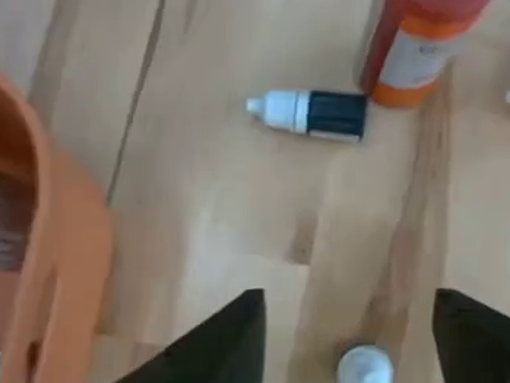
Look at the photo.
Approach-axis distance from fingertips to the orange-filled bottle, please. Give it in cm. Digits only.
4.9
can u tell if the orange-filled bottle is left or right of gripper
right
In the gripper's frame of reference, is the orange-filled bottle up or down from the jaws' axis, and how much? Give it in cm. Digits only. Count down as positive.
-6.9
